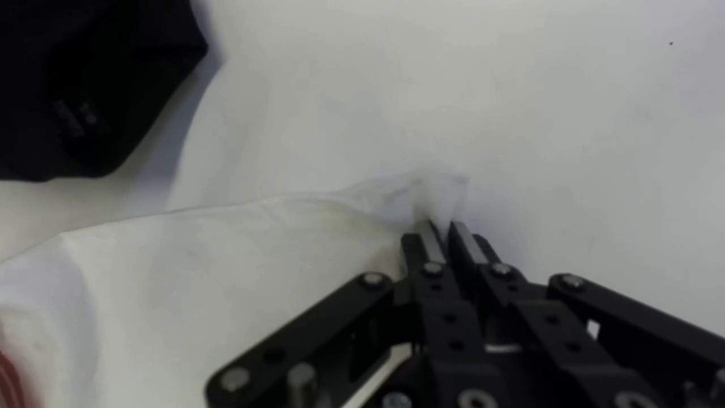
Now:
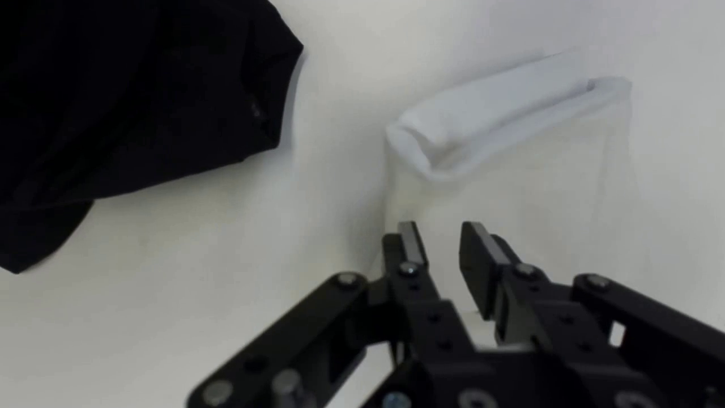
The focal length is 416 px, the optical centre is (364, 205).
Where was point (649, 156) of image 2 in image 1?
hidden
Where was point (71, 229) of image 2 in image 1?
out of view
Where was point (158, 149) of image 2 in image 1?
out of view
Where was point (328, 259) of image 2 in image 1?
[172, 337]
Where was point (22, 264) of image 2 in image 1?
out of view
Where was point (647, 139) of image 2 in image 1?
hidden
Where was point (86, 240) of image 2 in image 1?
out of view
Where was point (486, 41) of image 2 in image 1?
[467, 113]
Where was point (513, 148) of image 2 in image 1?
hidden
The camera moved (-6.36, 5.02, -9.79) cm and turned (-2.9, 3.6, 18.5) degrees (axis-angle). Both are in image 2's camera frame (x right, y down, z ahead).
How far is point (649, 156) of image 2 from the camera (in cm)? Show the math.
Same point in image 1: hidden, so can't triangulate
Estimated depth ≈ 27.6 cm
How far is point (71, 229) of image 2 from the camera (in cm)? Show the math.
Same point in image 1: out of view, so can't triangulate
Estimated depth ≈ 35.0 cm
